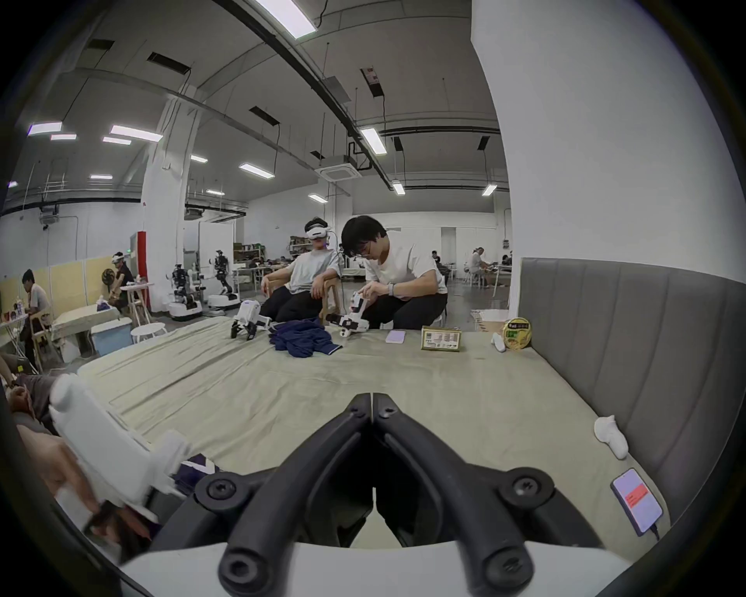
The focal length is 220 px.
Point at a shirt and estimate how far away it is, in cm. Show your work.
Pixel: (314, 262)
Edge pixels: (290, 277), (338, 261)
Size in pixels = √((338 - 290)² + (277 - 261)²) = 51 px
Physical size ≈ 41.7 cm
Depth = focal length × physical size / size in pixels = 220 × 41.7 / 51 = 179.9 cm
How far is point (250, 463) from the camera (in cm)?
29.3
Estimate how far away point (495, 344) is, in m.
0.822
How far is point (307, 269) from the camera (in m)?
1.755
